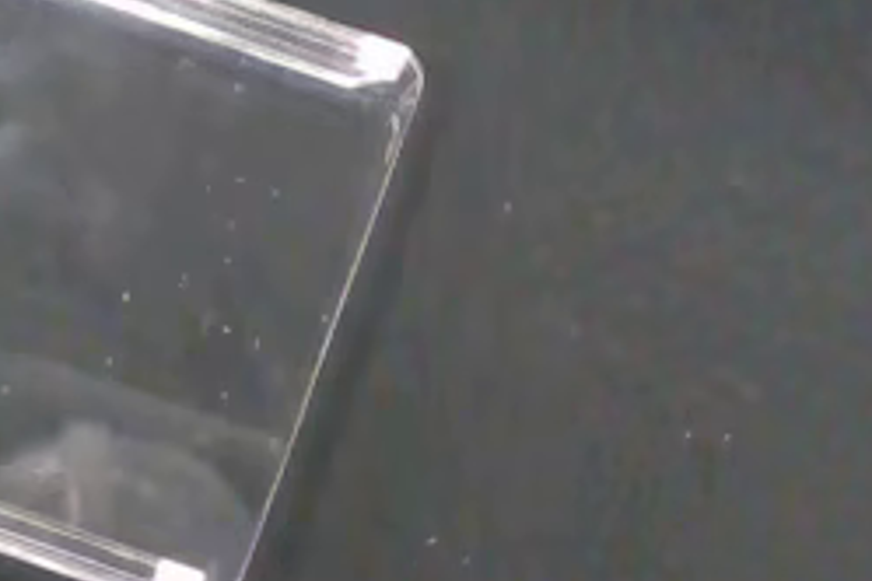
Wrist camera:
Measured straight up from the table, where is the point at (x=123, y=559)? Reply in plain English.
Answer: Measured up from the table, the point at (x=123, y=559) is at 0 millimeters.
